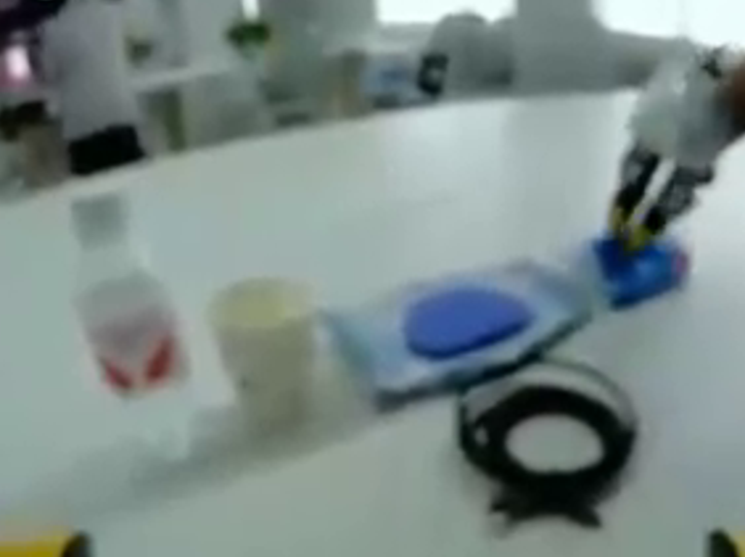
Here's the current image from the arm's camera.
Do you think the white paper cup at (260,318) is narrow enough for the gripper fingers if they open to 0.08 meters? Answer: Yep.
right or left: to end up in the horizontal centre of the frame, which way does the white paper cup move? Answer: Right.
